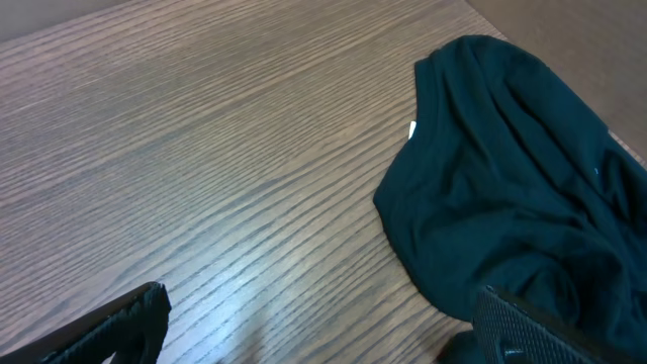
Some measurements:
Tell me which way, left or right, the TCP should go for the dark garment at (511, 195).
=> Right, I think.
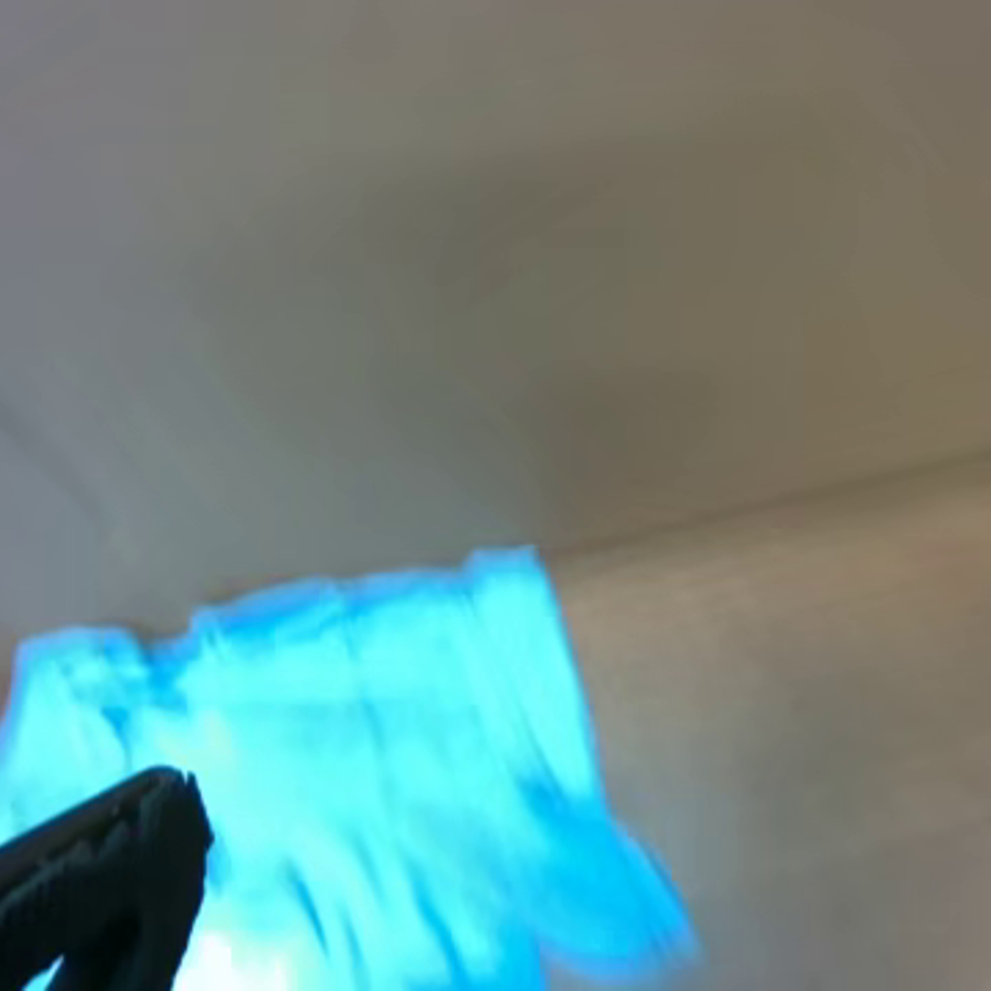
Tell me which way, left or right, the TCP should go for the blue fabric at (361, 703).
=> Left, I think.
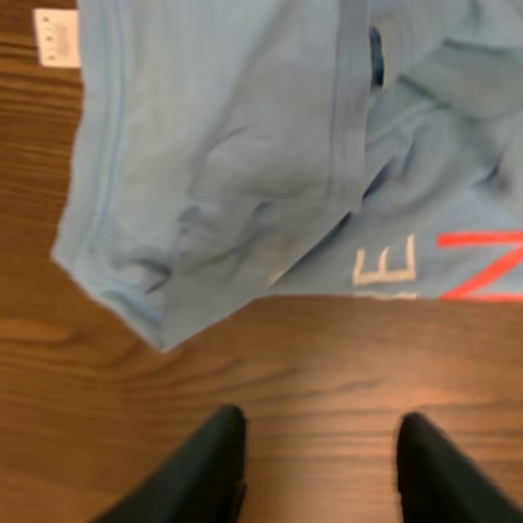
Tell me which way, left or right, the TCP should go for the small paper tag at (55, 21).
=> Left, I think.
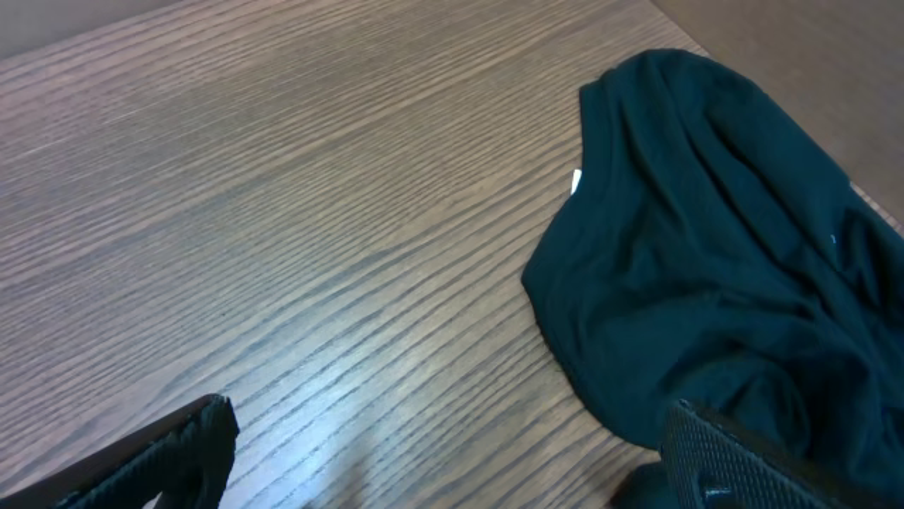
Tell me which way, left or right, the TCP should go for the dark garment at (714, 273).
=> Right, I think.
